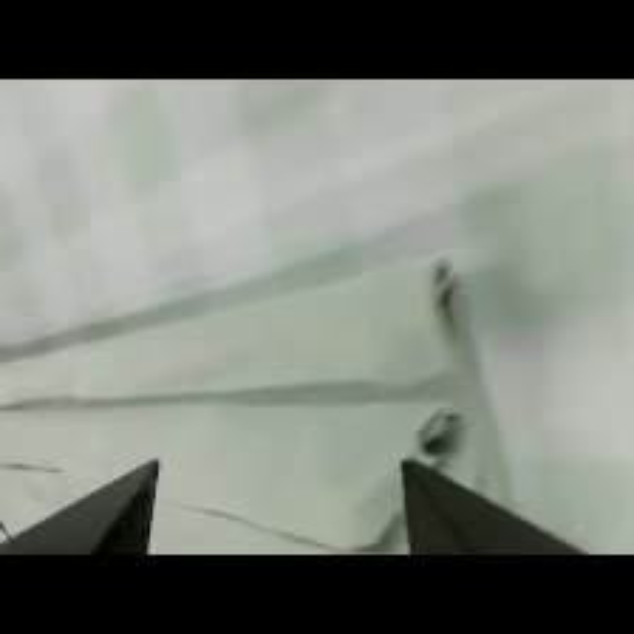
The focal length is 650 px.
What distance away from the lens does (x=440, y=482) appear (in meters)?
0.175

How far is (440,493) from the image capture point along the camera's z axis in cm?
16.8

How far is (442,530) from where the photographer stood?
16.3 cm

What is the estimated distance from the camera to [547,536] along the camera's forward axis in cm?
14.1

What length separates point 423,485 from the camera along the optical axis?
176 mm

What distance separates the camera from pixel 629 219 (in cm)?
16.2

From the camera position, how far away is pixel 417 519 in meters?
0.182

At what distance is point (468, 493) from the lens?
16.6 cm

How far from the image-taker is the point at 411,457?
228 mm
